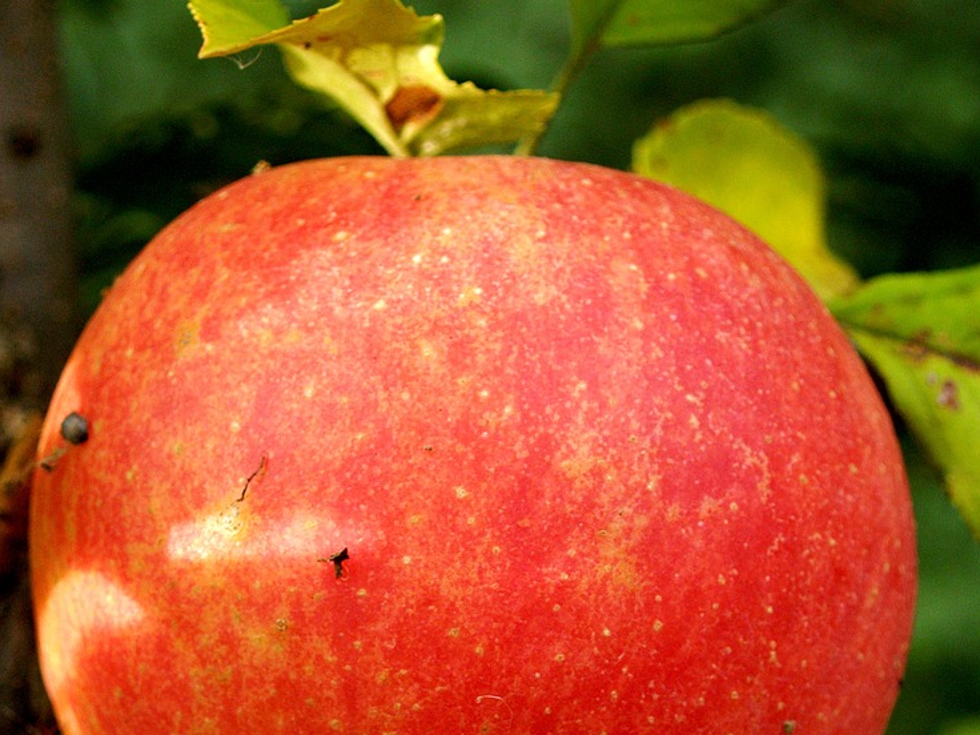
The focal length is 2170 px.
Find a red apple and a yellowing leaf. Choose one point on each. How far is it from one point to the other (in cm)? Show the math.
Red apple: pixel (468, 566), depth ≈ 17.6 cm
Yellowing leaf: pixel (369, 63), depth ≈ 19.6 cm
Gap across the image ≈ 4.7 cm
Depth gap = 19.6 − 17.6 = 2.0 cm
Straight-line distance = √(gap across the image² + depth gap²) = √(4.7² + 2.0²) = 5.1 cm
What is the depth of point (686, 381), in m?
0.18
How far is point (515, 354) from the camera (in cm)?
17.7
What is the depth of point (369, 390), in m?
0.18
